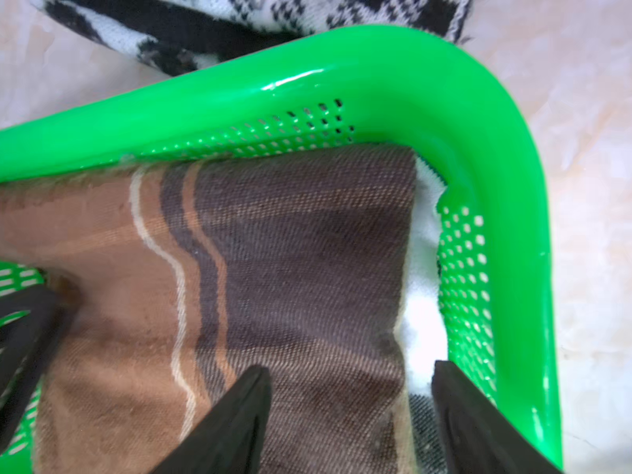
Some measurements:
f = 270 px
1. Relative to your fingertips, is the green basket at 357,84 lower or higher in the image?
The green basket at 357,84 is higher in the image.
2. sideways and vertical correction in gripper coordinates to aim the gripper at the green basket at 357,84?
You'd move 4 millimeters right and 90 millimeters up.
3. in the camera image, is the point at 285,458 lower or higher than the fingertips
In the camera image, the point at 285,458 appears lower than the fingertips.
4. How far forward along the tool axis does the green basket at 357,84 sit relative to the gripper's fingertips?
Around 59 millimeters to go.
